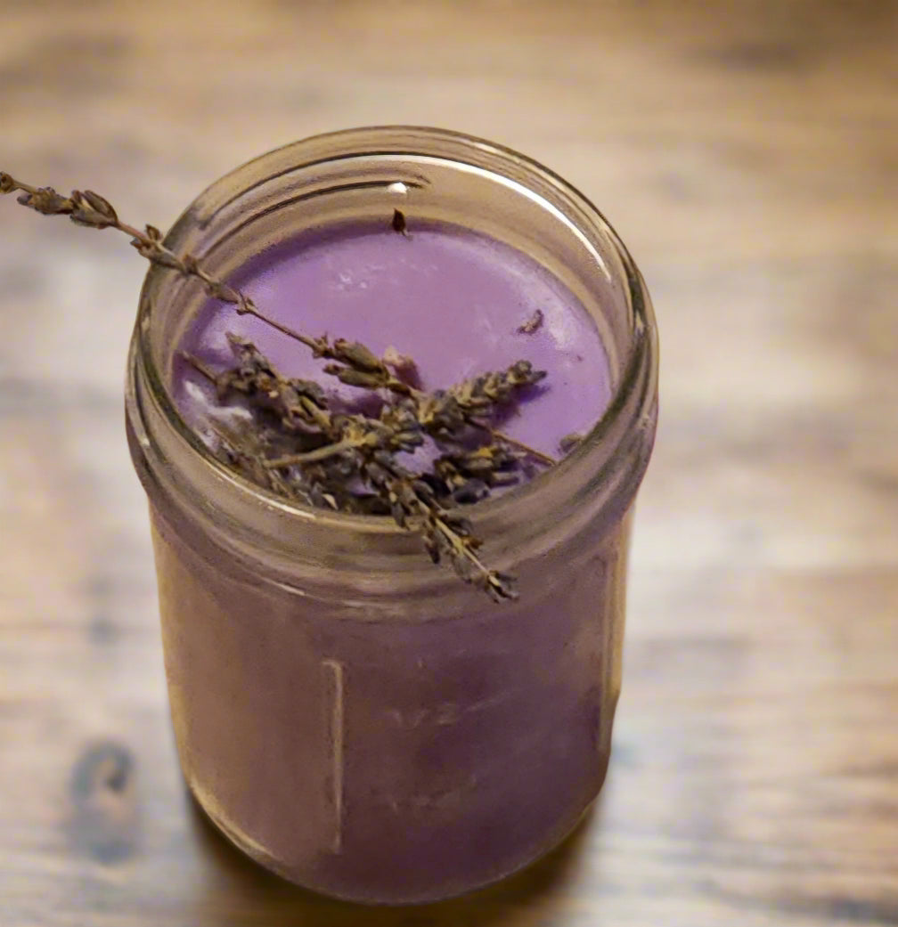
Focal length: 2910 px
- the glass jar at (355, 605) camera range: 377 millimeters
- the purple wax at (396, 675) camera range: 387 millimeters
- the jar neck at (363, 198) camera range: 419 millimeters
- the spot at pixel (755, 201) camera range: 517 millimeters
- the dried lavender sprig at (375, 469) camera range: 371 millimeters
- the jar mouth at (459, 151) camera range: 417 millimeters
